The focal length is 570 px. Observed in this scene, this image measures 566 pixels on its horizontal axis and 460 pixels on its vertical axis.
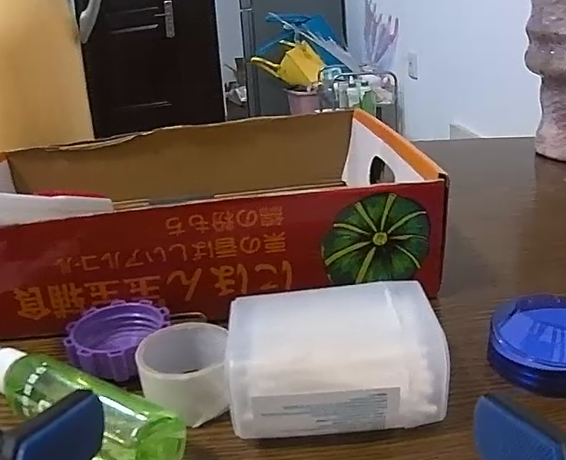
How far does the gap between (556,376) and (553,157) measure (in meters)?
0.435

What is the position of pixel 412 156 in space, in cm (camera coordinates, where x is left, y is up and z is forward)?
(-7.9, 4.6, 34.6)

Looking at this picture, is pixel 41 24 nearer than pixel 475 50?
Yes

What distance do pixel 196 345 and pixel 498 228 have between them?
26.2 cm

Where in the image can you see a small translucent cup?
(180, 368)

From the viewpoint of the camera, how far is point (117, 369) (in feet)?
0.823

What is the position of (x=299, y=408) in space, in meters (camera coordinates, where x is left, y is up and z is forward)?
(-0.006, -0.066, 0.206)

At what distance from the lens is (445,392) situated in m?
0.204

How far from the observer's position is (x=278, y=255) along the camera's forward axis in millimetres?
297

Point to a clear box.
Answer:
(338, 359)

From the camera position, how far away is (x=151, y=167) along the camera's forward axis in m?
0.503

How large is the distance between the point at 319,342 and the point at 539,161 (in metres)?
0.472

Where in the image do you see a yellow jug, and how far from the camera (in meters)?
(20, 44), 0.501 meters

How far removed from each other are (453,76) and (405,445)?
150.8cm

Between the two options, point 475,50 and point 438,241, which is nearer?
point 438,241

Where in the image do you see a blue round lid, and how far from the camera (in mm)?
(554, 345), 235 mm

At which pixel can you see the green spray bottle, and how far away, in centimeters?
(138,432), 19.0 centimeters

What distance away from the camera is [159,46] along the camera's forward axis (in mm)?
4537

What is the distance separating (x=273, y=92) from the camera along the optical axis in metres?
3.085

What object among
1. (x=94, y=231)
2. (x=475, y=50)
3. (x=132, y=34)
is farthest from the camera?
(x=132, y=34)

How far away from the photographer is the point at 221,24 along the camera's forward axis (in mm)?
4514

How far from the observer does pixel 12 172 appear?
489mm
